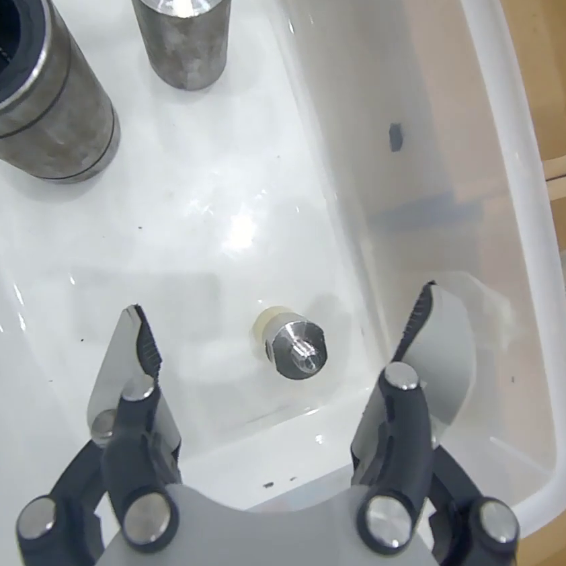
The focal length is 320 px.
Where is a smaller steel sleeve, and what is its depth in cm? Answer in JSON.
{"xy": [185, 18], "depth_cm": 10.7}
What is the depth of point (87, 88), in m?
0.11
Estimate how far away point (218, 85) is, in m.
0.16
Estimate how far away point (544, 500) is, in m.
0.10
